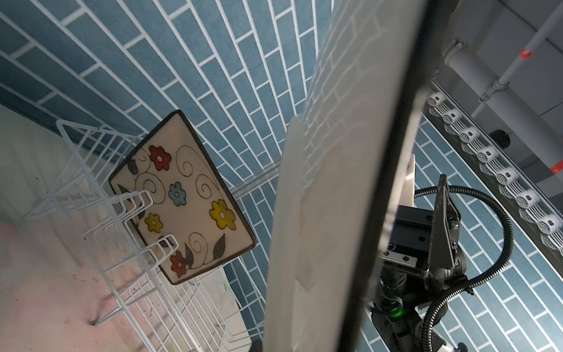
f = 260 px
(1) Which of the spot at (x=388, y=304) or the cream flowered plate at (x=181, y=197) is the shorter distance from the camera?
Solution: the spot at (x=388, y=304)
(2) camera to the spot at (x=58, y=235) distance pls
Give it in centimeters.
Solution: 33.3 centimeters
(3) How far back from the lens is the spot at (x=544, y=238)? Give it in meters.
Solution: 0.707 meters
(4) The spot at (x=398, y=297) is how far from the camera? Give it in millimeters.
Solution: 306 millimeters
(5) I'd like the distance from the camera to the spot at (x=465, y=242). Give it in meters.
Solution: 0.741 meters
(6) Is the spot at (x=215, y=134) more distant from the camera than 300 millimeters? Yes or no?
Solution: yes
